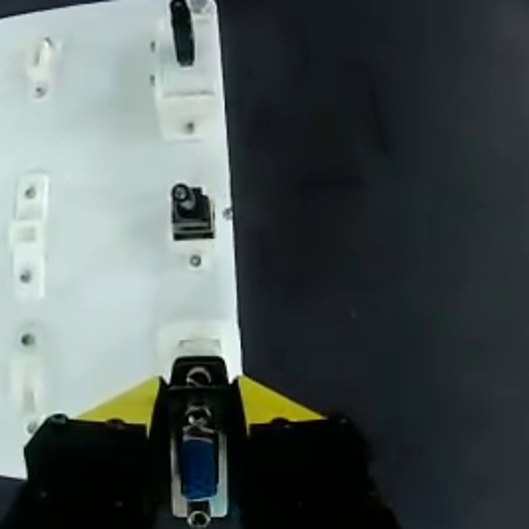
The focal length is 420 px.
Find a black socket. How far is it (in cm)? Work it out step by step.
Pixel: (195, 209)
Opposite edges: (192, 187), (192, 239)
Apparent span = 239 - 187 = 52 px
Actual span ≈ 2.1 cm
Depth = focal length × actual span / apparent span = 420 × 2.1 / 52 = 17.0 cm
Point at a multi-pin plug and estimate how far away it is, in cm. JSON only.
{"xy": [199, 476], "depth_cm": 9.4}
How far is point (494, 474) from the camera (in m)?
0.172
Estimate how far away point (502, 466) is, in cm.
17.2
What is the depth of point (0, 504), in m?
0.161
